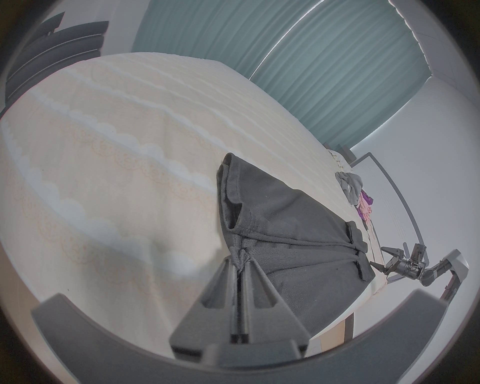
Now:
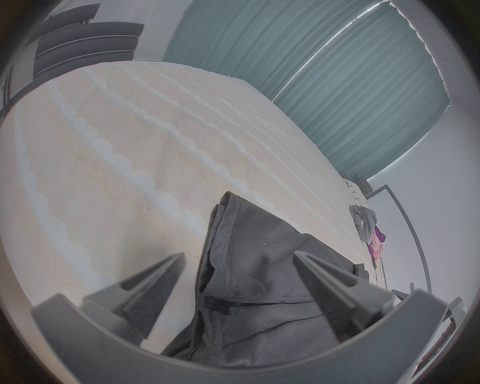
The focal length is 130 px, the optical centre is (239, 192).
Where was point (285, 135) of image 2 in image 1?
[266, 110]
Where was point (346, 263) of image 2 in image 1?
[338, 219]
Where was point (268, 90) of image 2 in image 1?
[244, 68]
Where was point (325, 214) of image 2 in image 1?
[312, 178]
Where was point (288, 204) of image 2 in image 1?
[279, 167]
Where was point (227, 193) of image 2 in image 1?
[228, 154]
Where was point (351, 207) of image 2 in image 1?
[337, 173]
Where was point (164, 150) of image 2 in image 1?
[164, 126]
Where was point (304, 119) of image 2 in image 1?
[283, 94]
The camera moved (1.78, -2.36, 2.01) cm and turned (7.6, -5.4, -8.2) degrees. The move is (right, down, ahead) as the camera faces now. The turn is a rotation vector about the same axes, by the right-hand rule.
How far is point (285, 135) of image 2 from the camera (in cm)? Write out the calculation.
Same point in image 1: (266, 110)
Lens distortion: too large to triangulate
Depth ≈ 47.7 cm
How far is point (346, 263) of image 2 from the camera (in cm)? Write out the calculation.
Same point in image 1: (338, 219)
Lens distortion: too large to triangulate
Depth ≈ 23.5 cm
